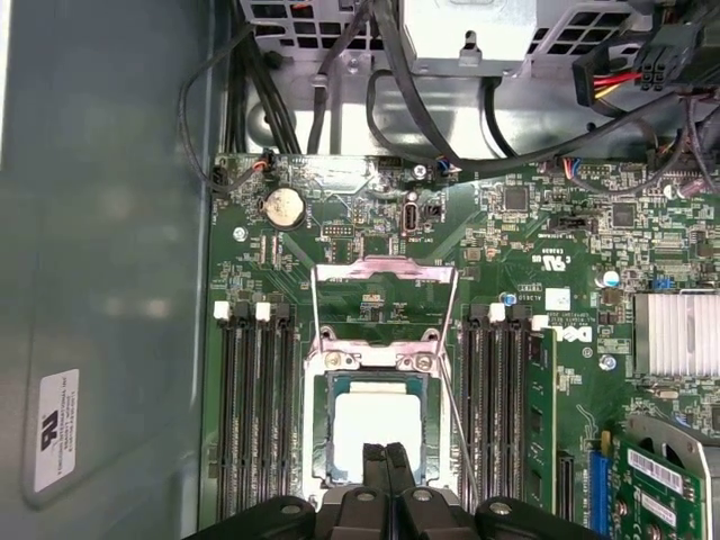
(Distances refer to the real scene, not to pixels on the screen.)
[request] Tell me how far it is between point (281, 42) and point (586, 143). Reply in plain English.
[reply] The actual distance between point (281, 42) and point (586, 143) is close to 17.1 cm.
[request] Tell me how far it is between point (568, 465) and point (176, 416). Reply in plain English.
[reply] The actual distance between point (568, 465) and point (176, 416) is close to 19.2 cm.
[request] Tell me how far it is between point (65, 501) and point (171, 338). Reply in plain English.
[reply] The actual distance between point (65, 501) and point (171, 338) is close to 8.1 cm.
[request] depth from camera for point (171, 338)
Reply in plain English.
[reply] Measured from the camera, point (171, 338) is 19.9 cm away.
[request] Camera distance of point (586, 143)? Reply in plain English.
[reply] The distance from the camera to point (586, 143) is 22.6 cm.
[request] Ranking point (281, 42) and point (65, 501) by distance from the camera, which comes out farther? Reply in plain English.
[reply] In terms of distance to the camera, between point (281, 42) and point (65, 501) the larger belongs to point (281, 42).
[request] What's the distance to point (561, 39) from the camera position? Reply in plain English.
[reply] The distance from the camera to point (561, 39) is 23.4 cm.
